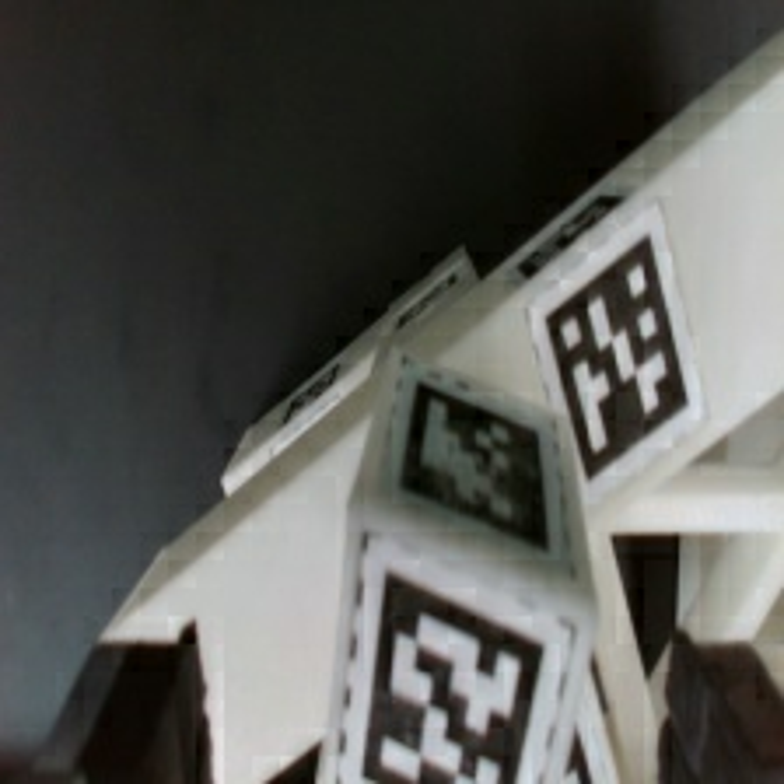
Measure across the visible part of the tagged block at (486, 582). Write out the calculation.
True span ≈ 2.9 cm
Edge pixels: (348, 567), (588, 594)
Span in pixels = √((588 − 348)² + (594 − 567)²) = 242 px
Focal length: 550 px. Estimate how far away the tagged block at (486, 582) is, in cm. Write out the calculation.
Depth = focal length × true span ÷ span in pixels = 550 × 2.9 ÷ 242 = 6.6 cm
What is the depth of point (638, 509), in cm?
11.2
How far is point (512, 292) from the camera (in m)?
0.10
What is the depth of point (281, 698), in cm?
11.3
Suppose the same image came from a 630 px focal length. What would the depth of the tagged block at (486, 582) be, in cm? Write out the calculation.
Depth = focal length × true span ÷ span in pixels = 630 × 2.9 ÷ 242 = 7.5 cm
